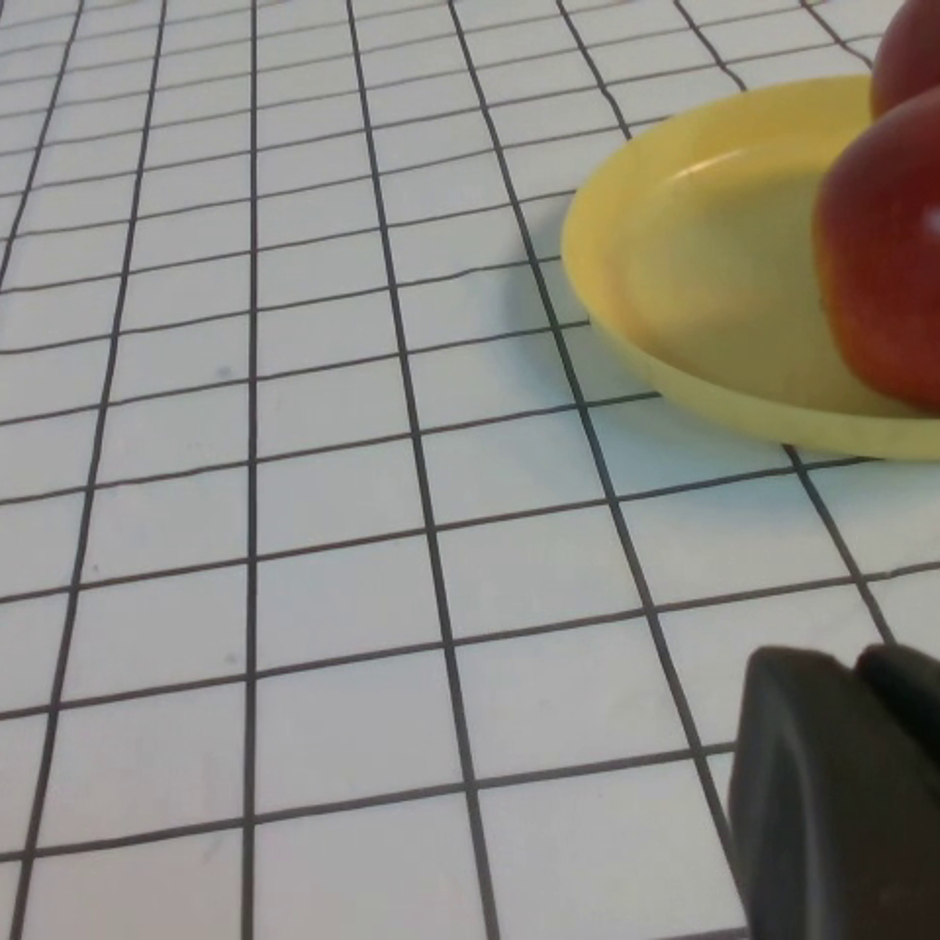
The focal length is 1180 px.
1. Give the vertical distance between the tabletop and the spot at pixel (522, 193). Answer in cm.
0.0cm
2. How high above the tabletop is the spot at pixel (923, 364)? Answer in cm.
3.3cm
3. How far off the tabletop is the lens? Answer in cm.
22.1cm
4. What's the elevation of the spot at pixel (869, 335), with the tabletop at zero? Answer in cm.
3.8cm
